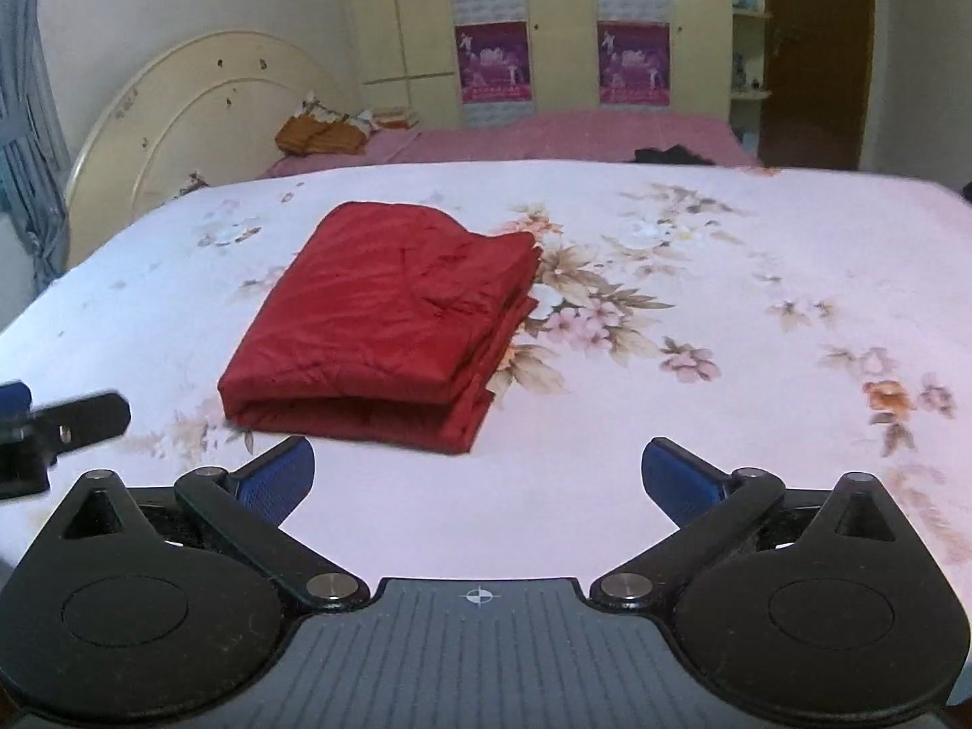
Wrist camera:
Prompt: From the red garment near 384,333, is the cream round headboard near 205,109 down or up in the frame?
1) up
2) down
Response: 1) up

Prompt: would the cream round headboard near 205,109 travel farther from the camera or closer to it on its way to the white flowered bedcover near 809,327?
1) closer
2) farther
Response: 1) closer

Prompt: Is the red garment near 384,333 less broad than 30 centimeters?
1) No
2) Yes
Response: 2) Yes

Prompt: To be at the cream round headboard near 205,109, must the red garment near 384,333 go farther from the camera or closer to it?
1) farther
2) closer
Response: 1) farther

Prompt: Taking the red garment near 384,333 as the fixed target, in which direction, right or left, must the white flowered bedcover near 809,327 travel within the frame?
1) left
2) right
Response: 1) left

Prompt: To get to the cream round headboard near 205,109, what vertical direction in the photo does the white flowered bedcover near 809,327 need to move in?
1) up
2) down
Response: 1) up

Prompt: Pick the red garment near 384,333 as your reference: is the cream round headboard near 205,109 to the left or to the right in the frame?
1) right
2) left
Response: 2) left

